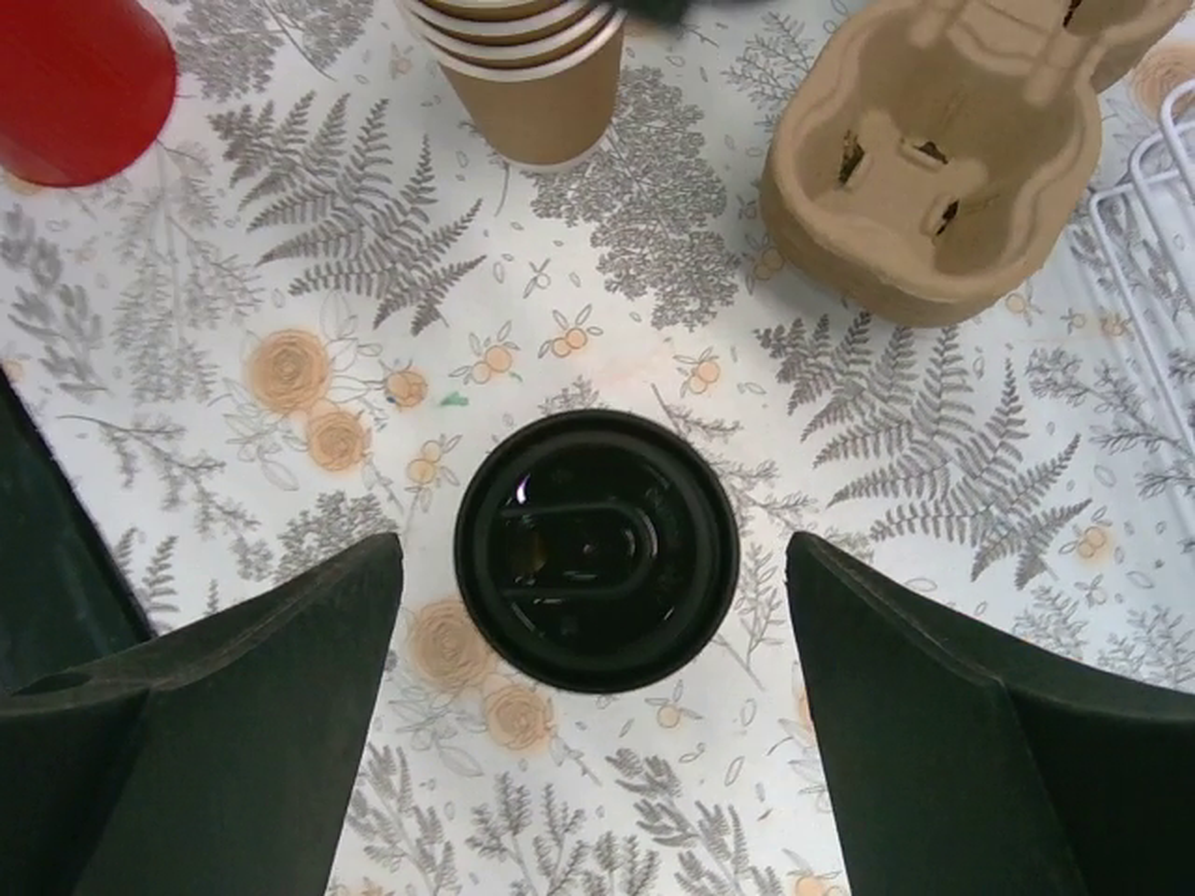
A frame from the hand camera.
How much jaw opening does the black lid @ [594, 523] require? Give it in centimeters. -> 8.6 cm wide.
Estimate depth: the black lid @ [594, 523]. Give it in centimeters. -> Looks like 21.8 cm.
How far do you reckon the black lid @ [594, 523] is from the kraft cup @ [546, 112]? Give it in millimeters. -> The distance is about 169 mm.
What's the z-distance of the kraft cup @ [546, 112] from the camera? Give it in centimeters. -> About 28.5 cm.
